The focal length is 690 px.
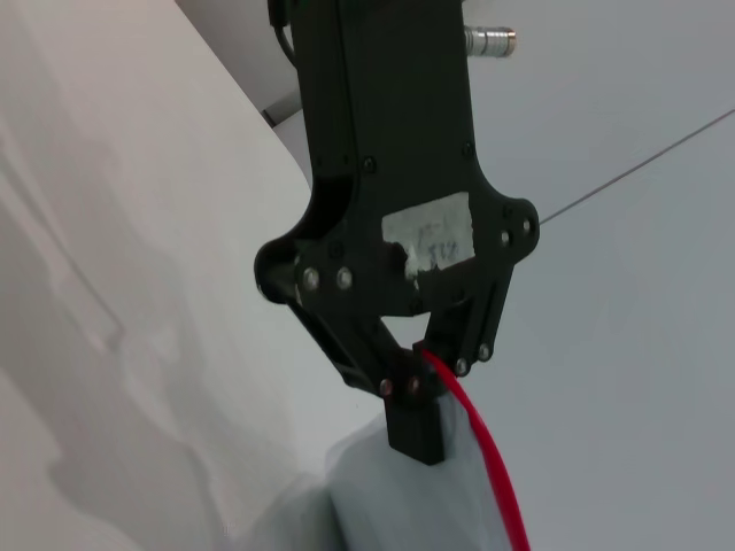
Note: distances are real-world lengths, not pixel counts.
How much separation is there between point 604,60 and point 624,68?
23 millimetres

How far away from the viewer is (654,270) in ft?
1.840

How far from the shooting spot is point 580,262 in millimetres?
593

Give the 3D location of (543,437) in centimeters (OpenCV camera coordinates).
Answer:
(12.6, 12.1, 52.4)

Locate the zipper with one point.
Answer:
(488, 460)

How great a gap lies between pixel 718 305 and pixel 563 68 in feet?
0.966

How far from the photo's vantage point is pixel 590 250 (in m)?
0.593

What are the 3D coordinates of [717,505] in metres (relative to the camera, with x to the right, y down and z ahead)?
(0.225, 0.151, 0.462)

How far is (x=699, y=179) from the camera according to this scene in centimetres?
57.8

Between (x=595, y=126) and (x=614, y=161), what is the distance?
4.5 centimetres

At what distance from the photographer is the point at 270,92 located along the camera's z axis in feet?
2.612

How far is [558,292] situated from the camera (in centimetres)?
58.8

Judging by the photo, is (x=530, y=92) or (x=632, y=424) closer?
(x=632, y=424)

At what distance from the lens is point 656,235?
57.3 centimetres

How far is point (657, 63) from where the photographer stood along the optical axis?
2.132 ft

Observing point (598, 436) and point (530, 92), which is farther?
point (530, 92)

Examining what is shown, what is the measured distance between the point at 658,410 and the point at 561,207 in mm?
203
